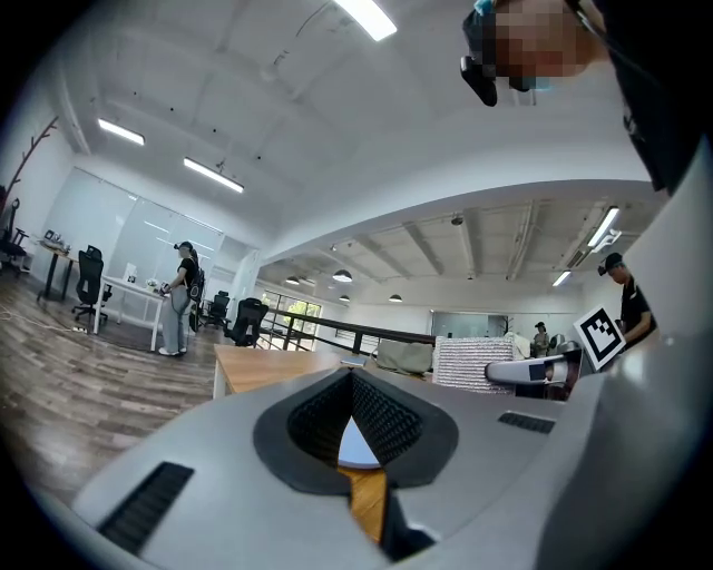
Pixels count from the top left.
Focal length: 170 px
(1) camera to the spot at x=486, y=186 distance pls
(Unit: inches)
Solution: 39.8
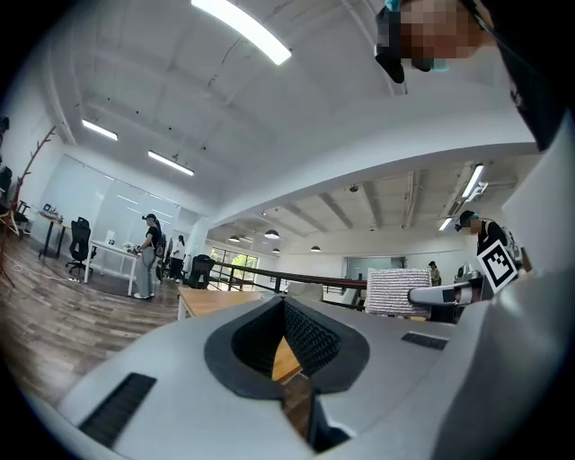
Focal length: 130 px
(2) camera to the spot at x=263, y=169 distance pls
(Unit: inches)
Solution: 109.8
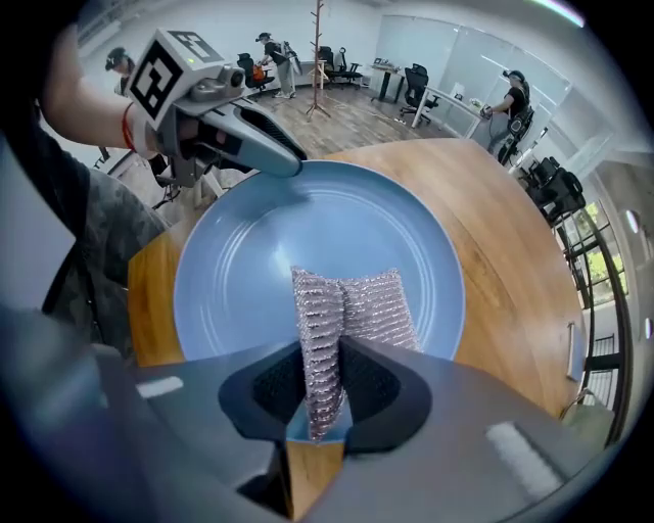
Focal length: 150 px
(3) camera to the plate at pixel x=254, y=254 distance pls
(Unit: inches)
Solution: 5.7
